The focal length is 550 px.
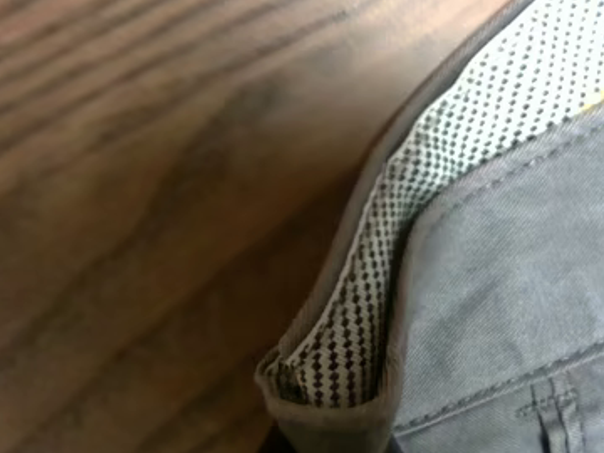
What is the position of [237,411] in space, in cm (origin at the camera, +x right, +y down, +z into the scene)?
(-1.1, 3.3, 9.7)

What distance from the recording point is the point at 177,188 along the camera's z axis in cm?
9.0

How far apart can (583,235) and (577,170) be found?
1.1cm

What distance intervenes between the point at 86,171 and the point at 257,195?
0.091 feet

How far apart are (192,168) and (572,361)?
0.245 ft

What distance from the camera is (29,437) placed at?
99 millimetres

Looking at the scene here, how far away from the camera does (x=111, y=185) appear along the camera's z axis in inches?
3.57

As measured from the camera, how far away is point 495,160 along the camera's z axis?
0.09m

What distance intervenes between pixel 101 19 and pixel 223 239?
39 mm

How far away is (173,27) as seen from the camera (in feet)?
0.28

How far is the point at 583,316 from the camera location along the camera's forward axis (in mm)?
93

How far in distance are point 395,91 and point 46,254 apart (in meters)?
0.06

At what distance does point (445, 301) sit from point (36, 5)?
80 mm

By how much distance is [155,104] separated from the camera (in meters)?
0.09

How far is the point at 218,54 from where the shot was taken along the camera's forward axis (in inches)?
3.41

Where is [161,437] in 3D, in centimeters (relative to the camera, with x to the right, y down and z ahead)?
(-2.5, 3.8, 9.8)

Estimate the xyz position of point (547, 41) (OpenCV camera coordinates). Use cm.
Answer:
(3.9, -2.9, 8.5)

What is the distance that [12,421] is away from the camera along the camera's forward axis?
0.10 metres
